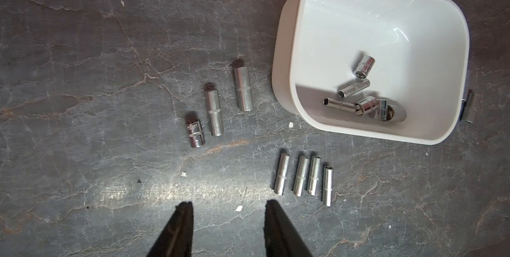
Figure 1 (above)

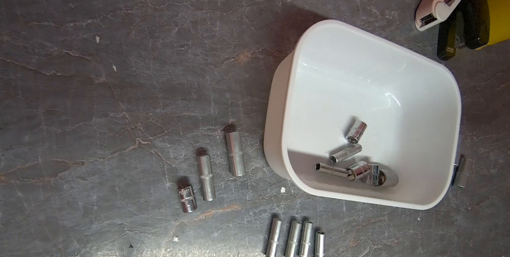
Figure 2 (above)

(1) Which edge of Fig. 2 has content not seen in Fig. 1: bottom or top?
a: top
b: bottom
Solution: a: top
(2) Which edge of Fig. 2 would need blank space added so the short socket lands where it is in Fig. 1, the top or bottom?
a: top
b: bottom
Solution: b: bottom
